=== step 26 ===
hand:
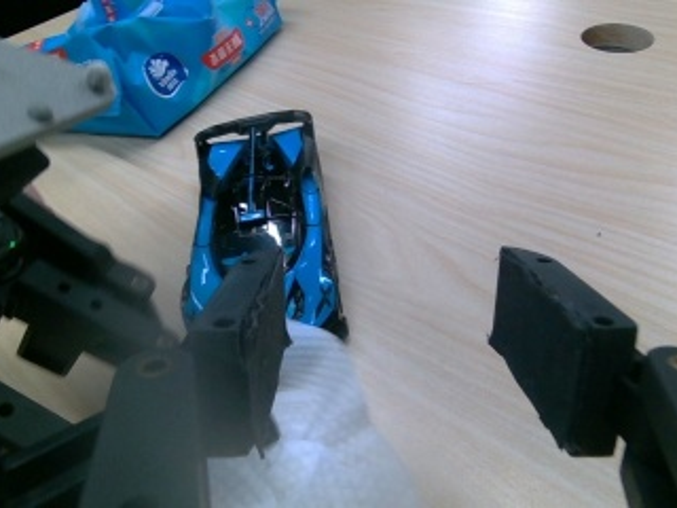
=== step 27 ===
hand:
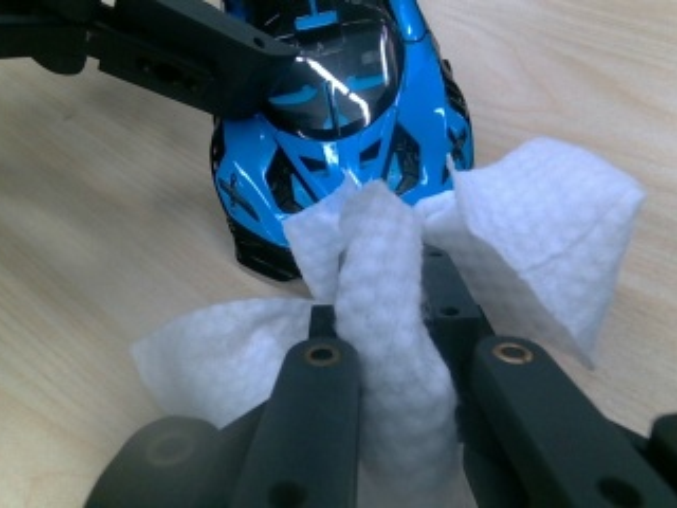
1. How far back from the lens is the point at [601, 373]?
About 101 mm from the camera.
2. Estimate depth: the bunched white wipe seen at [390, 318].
It's about 72 mm away.
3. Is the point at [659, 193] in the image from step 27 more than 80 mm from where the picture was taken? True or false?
true
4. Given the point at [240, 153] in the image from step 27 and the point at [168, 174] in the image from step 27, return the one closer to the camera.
The point at [240, 153] in the image from step 27, it seems.
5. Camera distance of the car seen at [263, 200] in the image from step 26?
About 226 mm from the camera.
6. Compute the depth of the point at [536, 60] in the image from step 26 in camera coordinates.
About 330 mm.
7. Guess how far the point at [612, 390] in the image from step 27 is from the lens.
I'd estimate 99 mm.
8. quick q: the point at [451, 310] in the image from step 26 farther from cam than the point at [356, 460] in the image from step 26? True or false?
true
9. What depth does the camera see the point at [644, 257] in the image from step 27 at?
Maybe 113 mm.
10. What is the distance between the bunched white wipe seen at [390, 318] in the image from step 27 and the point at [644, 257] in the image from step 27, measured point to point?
Approximately 80 mm.
